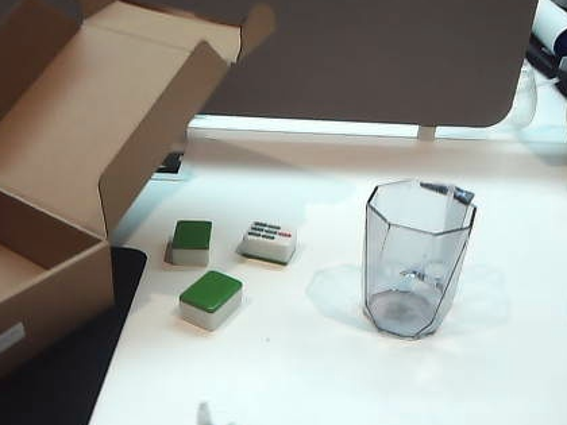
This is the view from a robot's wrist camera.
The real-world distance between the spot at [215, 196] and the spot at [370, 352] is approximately 271 mm.
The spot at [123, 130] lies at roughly 523 mm from the camera.
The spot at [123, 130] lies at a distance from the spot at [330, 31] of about 329 mm.
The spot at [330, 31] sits 743 mm from the camera.
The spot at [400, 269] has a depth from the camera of 443 mm.
